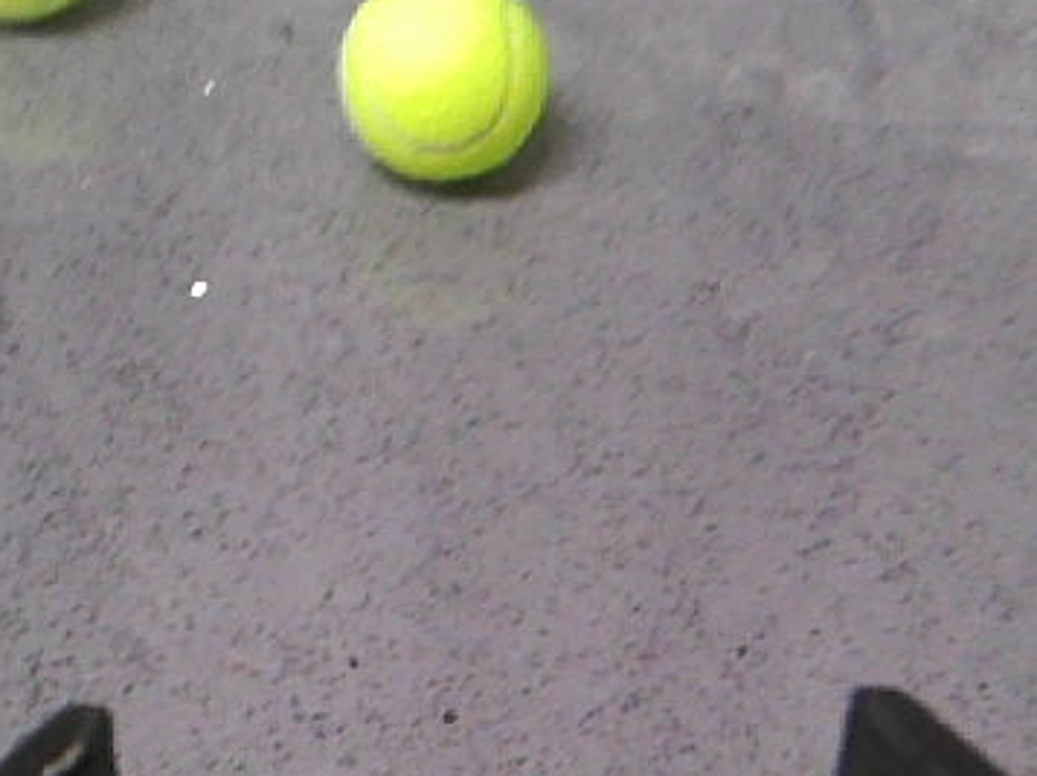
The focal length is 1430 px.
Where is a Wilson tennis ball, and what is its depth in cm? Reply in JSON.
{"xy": [442, 65], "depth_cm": 43.7}
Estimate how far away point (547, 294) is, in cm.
44.1
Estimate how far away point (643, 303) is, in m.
0.440
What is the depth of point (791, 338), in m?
0.432
